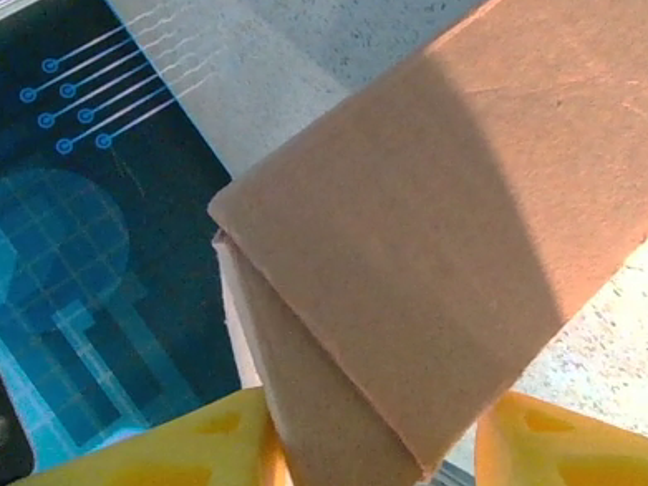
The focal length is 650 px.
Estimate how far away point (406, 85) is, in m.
0.089
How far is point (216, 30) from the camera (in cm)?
42.7
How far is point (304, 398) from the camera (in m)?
0.078
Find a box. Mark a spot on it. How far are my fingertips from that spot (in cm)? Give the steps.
Where the fingertips would meet: pixel (383, 425), depth ~ 9.3 cm
Box: pixel (537, 146), depth ~ 9.1 cm
Ahead = object depth - fingertip depth = 9.1 - 9.3 = -0.2 cm
Right of the fingertips ~ 2.2 cm
Down from the fingertips ~ -4.0 cm
Straight-line distance = sqrt(ahead**2 + right**2 + down**2) = sqrt((-0.2)**2 + 2.2**2 + (-4.0)**2) = 4.6 cm
